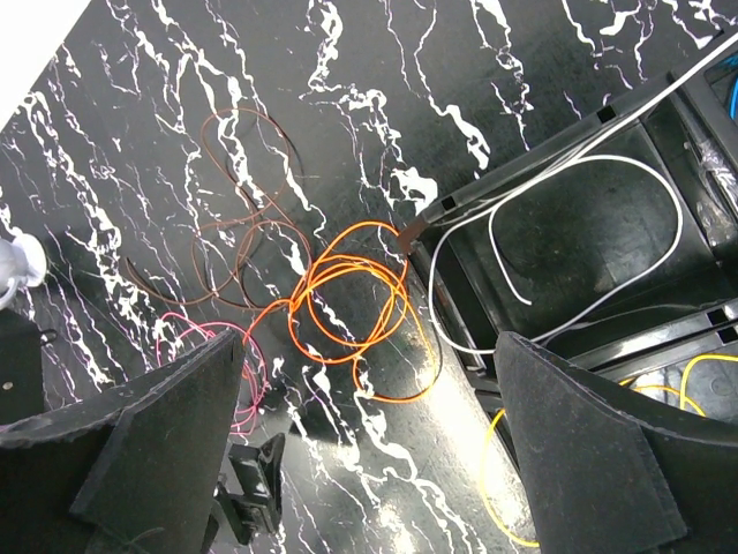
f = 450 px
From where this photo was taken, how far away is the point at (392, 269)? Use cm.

Somewhere near 36.2 centimetres.

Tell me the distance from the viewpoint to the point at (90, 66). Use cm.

Depth: 46.6 centimetres.

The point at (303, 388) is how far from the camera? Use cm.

41.4 centimetres or so.

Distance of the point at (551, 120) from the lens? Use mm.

Close to 300 millimetres.

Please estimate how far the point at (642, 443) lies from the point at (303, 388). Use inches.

Just about 14.5 inches.

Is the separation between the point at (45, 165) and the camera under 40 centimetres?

No

